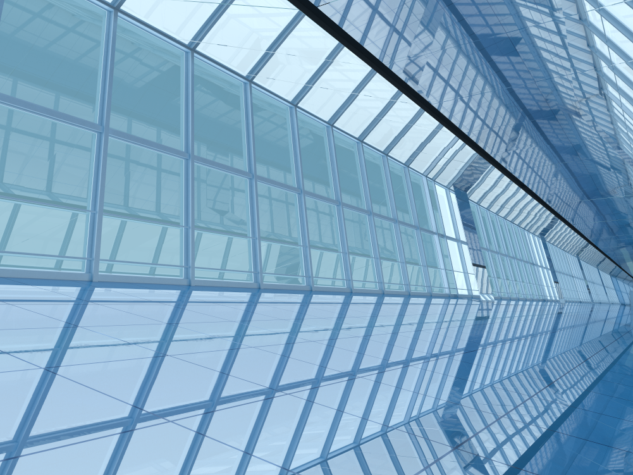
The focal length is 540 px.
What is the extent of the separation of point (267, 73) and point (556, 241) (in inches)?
1471

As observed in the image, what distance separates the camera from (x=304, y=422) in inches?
122

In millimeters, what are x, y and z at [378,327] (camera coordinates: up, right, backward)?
(-1129, 828, -7868)

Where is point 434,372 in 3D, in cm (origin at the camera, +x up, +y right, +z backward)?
(-108, 101, -513)

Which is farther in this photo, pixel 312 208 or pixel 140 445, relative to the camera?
pixel 312 208

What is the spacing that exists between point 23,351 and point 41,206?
57.8 meters

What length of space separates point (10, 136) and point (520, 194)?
54726 mm

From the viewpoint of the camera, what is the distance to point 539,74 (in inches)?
317

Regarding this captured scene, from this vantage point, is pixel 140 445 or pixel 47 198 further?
pixel 47 198

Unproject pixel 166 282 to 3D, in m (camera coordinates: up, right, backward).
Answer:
(-0.68, -2.46, -9.40)

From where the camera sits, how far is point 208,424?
2.83 meters

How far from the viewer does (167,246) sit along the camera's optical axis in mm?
49819

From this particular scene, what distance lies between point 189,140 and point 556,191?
12089mm

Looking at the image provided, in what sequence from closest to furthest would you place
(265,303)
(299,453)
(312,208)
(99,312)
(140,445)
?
(140,445)
(299,453)
(99,312)
(265,303)
(312,208)

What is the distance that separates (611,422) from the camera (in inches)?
167

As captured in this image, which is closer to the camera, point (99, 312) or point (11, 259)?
point (99, 312)

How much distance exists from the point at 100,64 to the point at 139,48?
468 centimetres

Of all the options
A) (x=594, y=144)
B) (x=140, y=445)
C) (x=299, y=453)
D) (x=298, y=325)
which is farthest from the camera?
(x=594, y=144)

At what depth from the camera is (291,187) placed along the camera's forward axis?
13.3 metres

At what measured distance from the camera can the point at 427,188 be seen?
22484mm

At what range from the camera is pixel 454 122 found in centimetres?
1023

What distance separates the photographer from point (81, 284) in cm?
757

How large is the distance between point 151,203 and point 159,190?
4.82 ft
